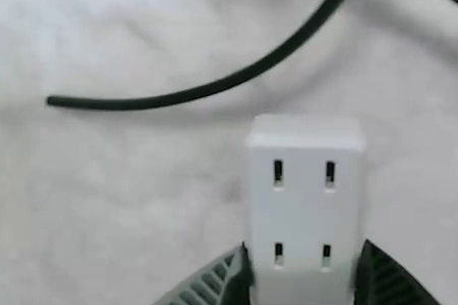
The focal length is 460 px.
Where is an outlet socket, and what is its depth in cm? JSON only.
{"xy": [304, 176], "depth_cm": 10.3}
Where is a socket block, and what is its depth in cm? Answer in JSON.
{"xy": [304, 207], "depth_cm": 10.6}
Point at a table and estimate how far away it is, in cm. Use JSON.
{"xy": [82, 237], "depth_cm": 15.0}
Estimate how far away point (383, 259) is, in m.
0.116
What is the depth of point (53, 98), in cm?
13.4
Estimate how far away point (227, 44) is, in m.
0.127
